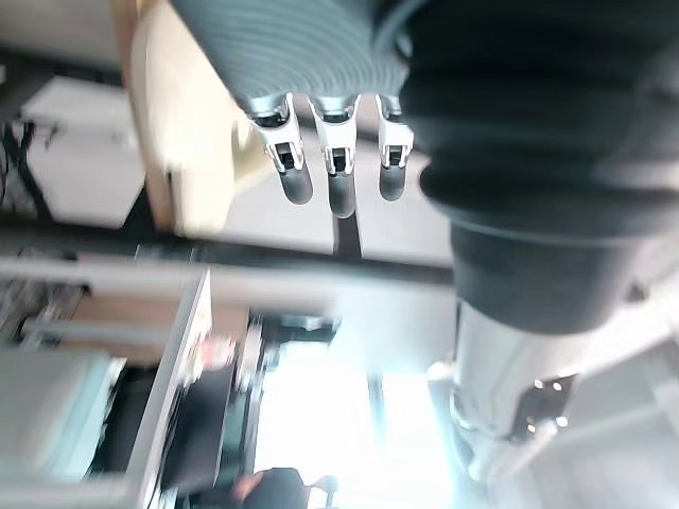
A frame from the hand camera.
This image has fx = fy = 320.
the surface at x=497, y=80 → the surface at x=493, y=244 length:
2.7 cm
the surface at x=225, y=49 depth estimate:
6.0 cm
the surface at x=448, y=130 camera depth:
5.4 cm
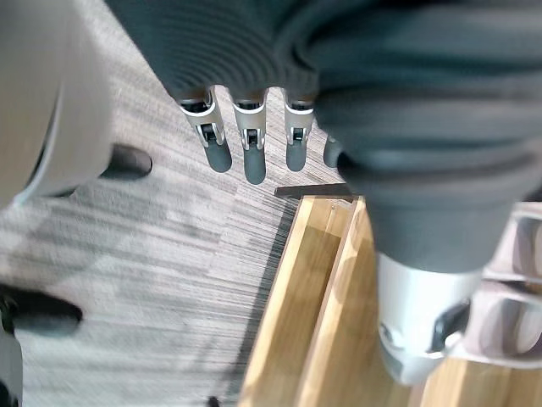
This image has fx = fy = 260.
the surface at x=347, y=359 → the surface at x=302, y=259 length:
22.0 cm
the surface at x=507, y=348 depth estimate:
27.9 cm
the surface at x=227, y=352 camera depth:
63.6 cm
